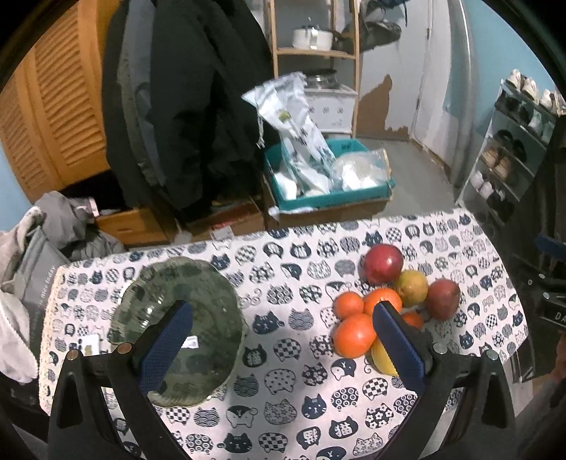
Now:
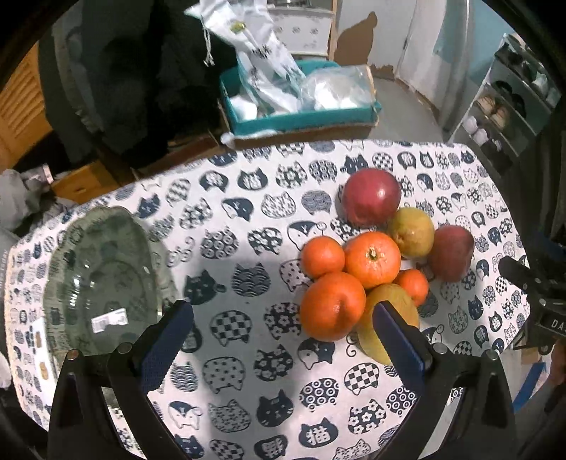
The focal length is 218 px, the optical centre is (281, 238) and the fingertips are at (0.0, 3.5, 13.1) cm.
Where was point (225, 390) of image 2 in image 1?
[280, 392]
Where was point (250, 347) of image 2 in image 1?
[300, 363]
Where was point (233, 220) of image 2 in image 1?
[289, 279]
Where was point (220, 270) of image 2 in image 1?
[281, 312]
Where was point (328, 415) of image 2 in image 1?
[351, 414]
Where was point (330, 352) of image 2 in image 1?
[353, 369]
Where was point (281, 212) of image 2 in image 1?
[320, 275]
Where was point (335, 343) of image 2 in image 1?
[356, 362]
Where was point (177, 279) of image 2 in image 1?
[247, 317]
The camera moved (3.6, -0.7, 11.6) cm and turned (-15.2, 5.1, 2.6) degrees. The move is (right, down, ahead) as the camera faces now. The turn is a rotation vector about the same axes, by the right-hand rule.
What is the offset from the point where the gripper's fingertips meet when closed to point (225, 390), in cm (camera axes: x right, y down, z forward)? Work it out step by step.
Match in image 1: (280, 392)
Lens distortion: too large to triangulate
Depth by eye ≈ 16.3 cm
Right of the camera ≈ -5.3 cm
Down from the camera ≈ 14.2 cm
Offset = (right, down, depth) - fingertips = (-5.3, 14.2, 16.3) - (0.0, 3.5, 13.1) = (-5.3, 10.7, 3.2) cm
Between the fingers? no
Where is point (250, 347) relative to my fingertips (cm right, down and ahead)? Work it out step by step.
Match in image 1: (300, 363)
Lens distortion: too large to triangulate
Depth by eye ≈ 18.8 cm
Right of the camera ≈ -2.9 cm
Down from the camera ≈ 10.4 cm
Offset = (right, down, depth) - fingertips = (-2.9, 10.4, 18.8) - (0.0, 3.5, 13.1) = (-2.9, 6.9, 5.7) cm
Between the fingers? no
